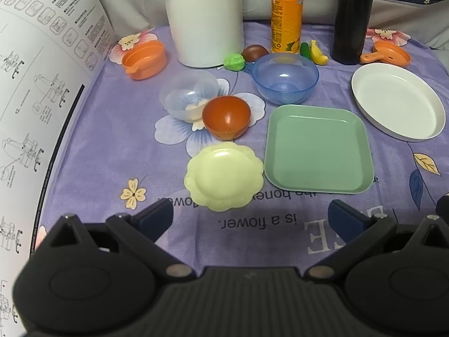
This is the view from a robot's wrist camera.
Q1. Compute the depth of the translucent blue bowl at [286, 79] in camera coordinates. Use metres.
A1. About 0.408 m

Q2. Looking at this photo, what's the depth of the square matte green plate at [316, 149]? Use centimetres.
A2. About 31.6 cm

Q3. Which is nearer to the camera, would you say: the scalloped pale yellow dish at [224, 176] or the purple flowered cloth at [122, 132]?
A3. The scalloped pale yellow dish

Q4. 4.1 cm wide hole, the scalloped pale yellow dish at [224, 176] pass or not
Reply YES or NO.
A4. NO

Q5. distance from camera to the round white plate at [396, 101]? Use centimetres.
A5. About 36.7 cm

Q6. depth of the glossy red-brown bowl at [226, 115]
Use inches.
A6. About 13.3 in

